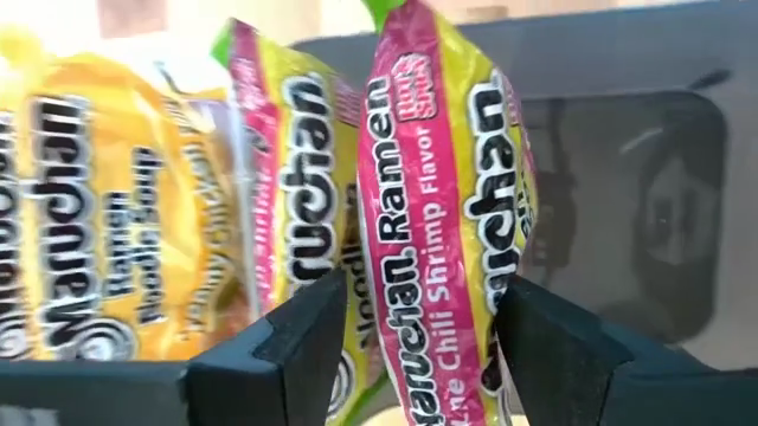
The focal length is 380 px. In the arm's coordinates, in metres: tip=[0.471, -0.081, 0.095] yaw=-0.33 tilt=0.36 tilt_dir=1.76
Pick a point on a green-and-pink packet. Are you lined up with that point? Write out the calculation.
Green-and-pink packet: at (444, 201)
Where the gripper would land: (417, 283)
Offset right in the image ≈ 0.008 m
Offset up in the image ≈ 0.024 m
Image right, in the arm's axes = (cos(yaw), sin(yaw)) = (cos(-0.33), sin(-0.33)) = (0.946, -0.324)
Image up, in the arm's axes = (-sin(yaw), cos(yaw)) = (0.324, 0.946)
Move = offset right × image right + offset up × image up = 0.008 × (0.946, -0.324) + 0.024 × (0.324, 0.946) = (0.015, 0.020) m
Goal = tip + move = (0.471, -0.081) + (0.015, 0.020) = (0.486, -0.061) m
Distance to move = √(0.015² + 0.020²) = 0.025 m
Lined up (within 0.02 m)? 0.025 ≥ 0.02, so no
